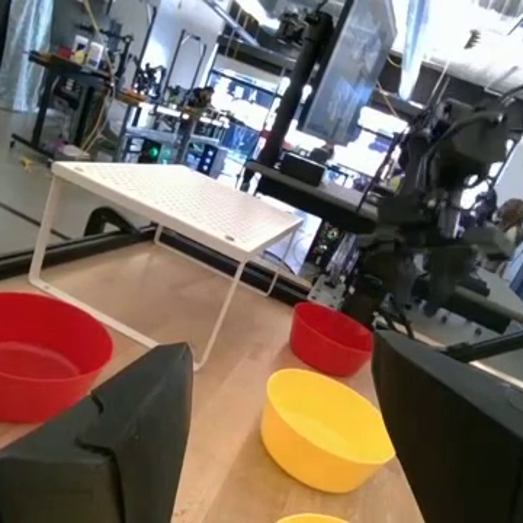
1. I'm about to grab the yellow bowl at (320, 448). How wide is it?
about 108 millimetres
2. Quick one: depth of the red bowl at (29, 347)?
about 394 millimetres
